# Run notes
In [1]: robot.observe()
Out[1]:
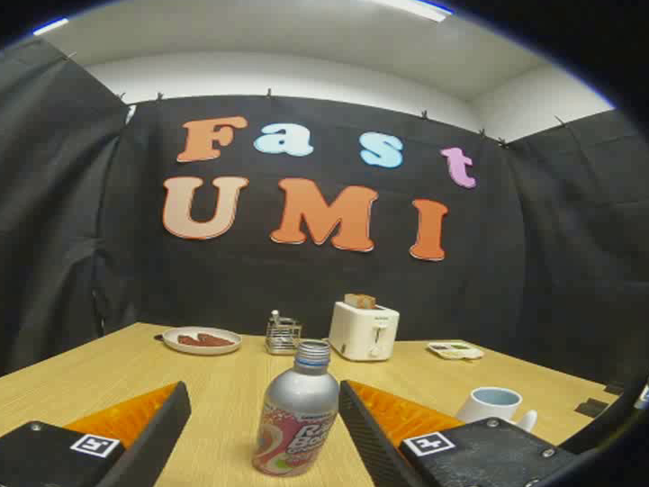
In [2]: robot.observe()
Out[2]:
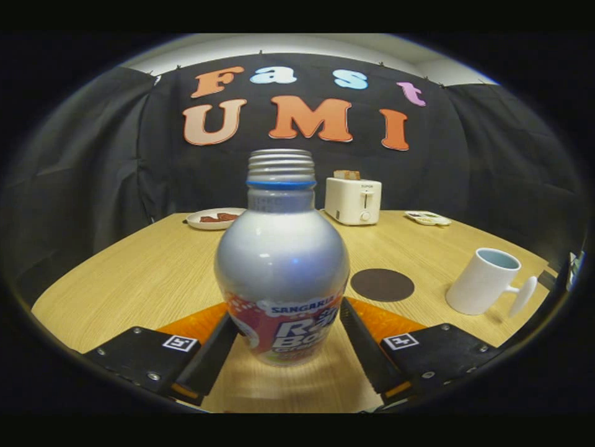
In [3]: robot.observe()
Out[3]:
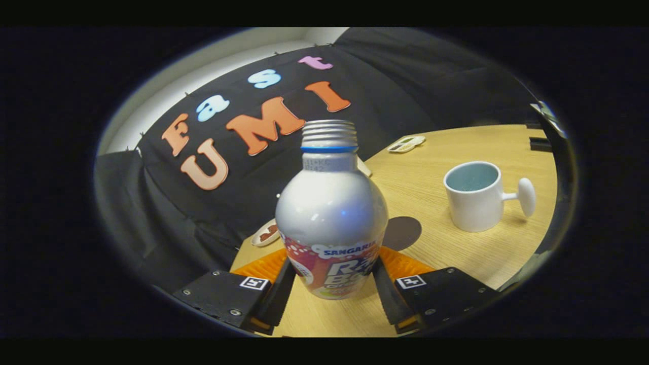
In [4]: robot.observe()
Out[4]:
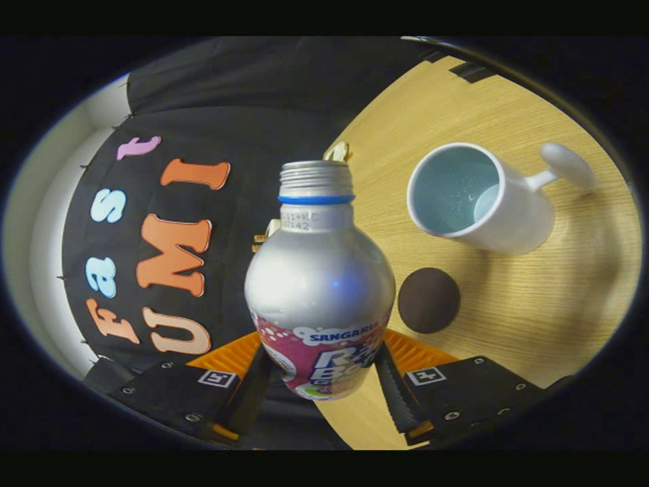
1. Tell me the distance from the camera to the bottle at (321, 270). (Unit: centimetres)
In this image, the depth of the bottle at (321, 270) is roughly 7.8 cm.
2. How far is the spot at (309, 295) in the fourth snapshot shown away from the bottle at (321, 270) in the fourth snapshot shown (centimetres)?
As the crow flies, the spot at (309, 295) in the fourth snapshot shown to the bottle at (321, 270) in the fourth snapshot shown is 1.1 cm.
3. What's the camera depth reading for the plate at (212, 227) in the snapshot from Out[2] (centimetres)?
The plate at (212, 227) in the snapshot from Out[2] has a depth from the camera of 46.4 cm.
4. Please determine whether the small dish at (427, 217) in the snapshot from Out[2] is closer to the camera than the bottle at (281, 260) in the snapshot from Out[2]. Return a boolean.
False
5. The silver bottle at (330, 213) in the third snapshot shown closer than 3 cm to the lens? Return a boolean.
False
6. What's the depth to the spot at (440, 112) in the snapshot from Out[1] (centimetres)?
The spot at (440, 112) in the snapshot from Out[1] appears at a camera distance of 117.0 cm.
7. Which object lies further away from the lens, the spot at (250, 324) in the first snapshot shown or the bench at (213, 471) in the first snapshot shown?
For the spot at (250, 324) in the first snapshot shown versus the bench at (213, 471) in the first snapshot shown, the deeper object is the spot at (250, 324) in the first snapshot shown.
